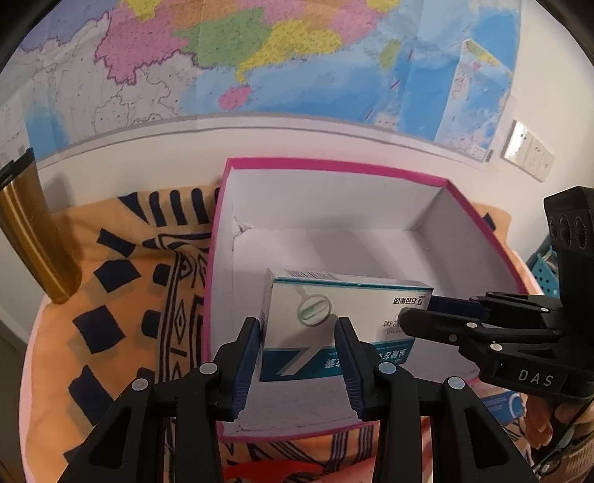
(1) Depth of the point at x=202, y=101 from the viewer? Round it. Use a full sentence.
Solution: Measured from the camera, the point at x=202, y=101 is 0.23 meters away.
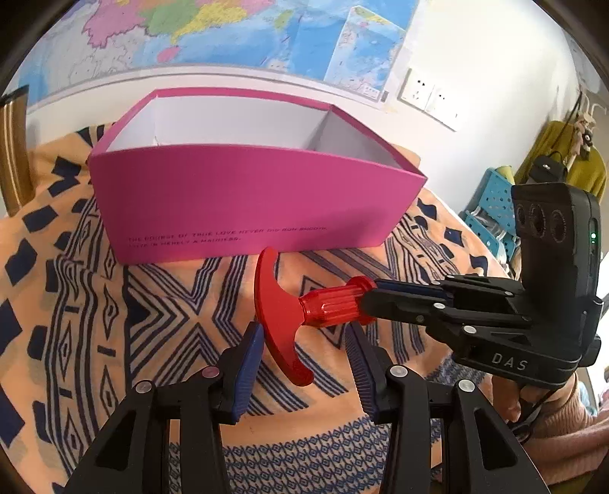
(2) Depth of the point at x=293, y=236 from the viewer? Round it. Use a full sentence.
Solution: Measured from the camera, the point at x=293, y=236 is 0.21 meters away.
